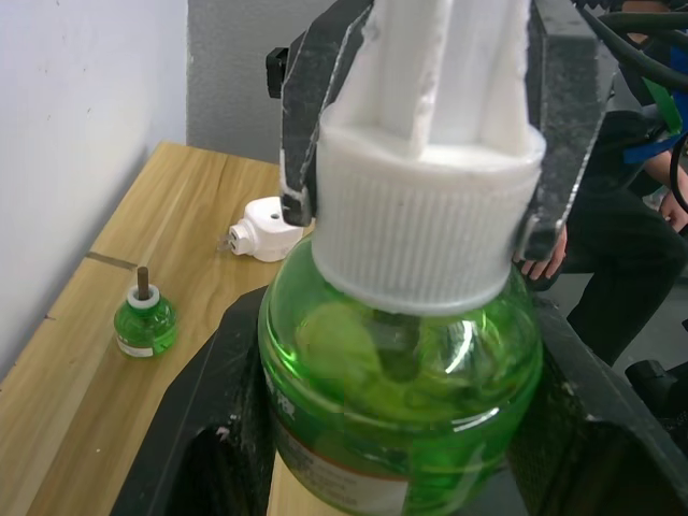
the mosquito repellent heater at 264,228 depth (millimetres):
386
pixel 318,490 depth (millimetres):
67
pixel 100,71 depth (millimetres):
380
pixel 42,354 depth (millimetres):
302
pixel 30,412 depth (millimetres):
272
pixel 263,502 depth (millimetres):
65
